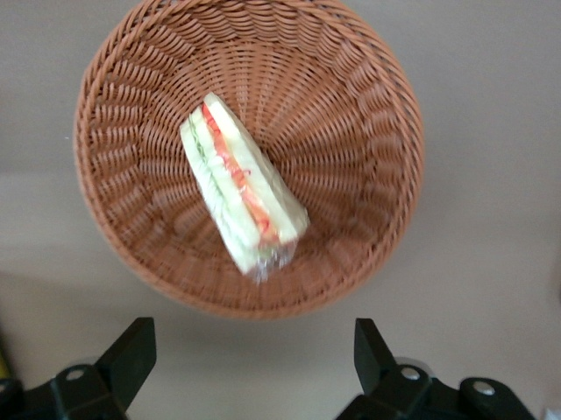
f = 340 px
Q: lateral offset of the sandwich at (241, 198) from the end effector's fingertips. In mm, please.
Roughly 17 millimetres to the left for the sandwich at (241, 198).

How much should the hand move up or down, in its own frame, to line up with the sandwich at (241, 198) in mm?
Target offset 50 millimetres up.

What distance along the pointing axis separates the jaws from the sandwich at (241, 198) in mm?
Around 89 millimetres to go.

